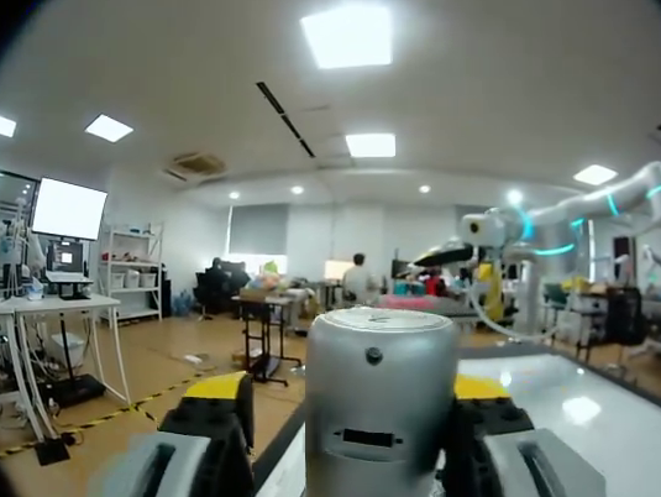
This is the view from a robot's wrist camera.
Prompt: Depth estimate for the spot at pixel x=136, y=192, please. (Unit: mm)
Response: roughly 3660 millimetres

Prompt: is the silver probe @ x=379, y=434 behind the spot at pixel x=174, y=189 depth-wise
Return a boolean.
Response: false

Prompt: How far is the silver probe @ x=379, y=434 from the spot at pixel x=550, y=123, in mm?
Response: roughly 3300 millimetres

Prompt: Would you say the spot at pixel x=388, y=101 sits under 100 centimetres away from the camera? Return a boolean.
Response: false

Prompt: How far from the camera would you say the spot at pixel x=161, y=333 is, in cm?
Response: roughly 301.9 centimetres

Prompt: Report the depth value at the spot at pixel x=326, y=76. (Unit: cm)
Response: roughly 195.4 centimetres

